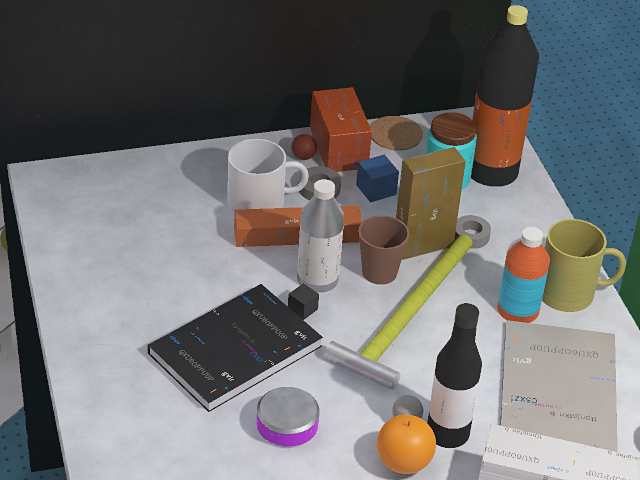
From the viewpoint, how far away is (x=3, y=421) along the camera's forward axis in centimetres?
323.6

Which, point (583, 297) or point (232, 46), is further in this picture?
point (232, 46)

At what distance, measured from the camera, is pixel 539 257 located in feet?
7.402

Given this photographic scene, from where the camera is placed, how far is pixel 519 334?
2.296 meters

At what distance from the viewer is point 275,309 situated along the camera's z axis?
7.526 feet

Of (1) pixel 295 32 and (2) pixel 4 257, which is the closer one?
(1) pixel 295 32

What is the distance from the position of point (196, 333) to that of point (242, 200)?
286mm

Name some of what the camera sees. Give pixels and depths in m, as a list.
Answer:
- can [287,416]: 2.119 m
- bottle [320,239]: 2.281 m

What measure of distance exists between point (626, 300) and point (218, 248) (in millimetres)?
1064

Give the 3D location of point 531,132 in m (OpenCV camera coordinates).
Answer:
(0.547, -0.278, 4.071)

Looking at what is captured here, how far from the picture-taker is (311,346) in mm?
2253

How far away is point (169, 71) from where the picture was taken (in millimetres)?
2587

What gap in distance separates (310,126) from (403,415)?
710 mm

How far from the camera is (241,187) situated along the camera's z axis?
2.434 meters

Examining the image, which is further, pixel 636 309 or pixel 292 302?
pixel 636 309

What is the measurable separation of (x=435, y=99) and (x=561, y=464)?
0.936m

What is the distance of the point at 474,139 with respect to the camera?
2497 millimetres

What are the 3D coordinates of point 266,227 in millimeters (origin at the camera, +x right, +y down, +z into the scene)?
(-82, -19, 2399)
